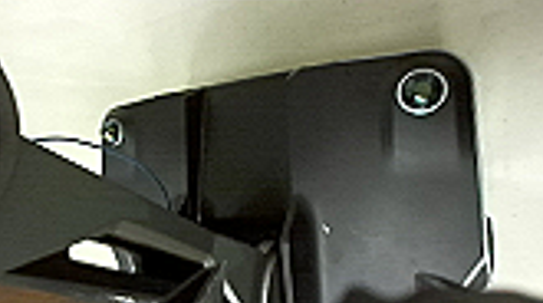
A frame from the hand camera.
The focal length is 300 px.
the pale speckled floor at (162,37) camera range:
0.842 m
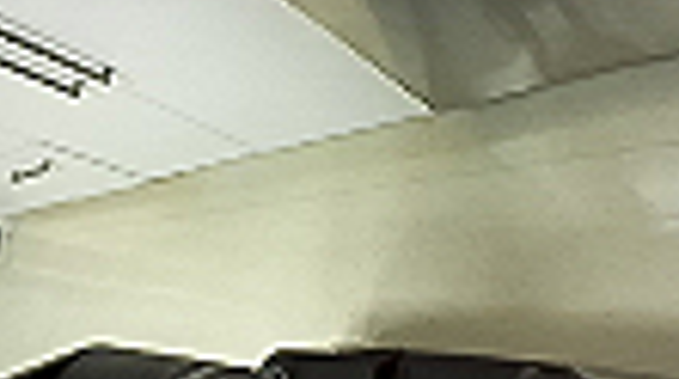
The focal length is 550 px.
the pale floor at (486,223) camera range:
1.012 m
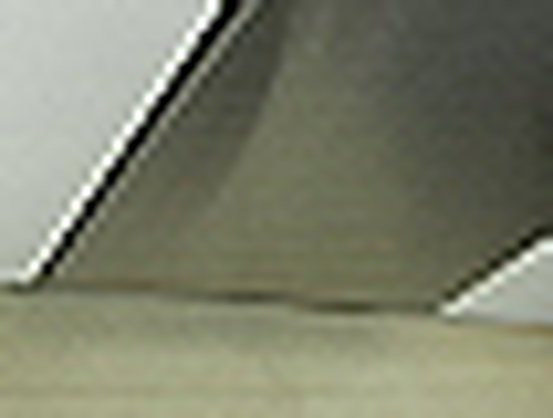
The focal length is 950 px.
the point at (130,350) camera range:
1.224 m
